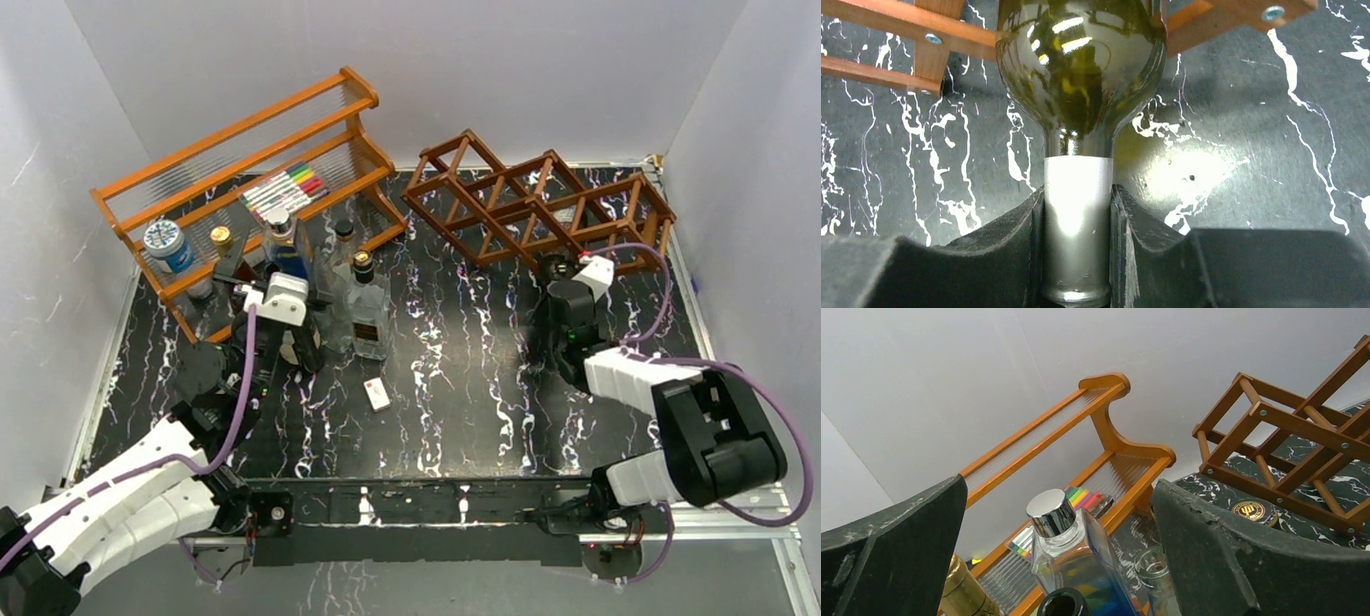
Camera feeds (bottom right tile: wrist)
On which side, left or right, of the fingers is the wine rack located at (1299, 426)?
Right.
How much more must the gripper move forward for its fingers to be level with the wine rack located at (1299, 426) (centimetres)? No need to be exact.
About 18 centimetres.
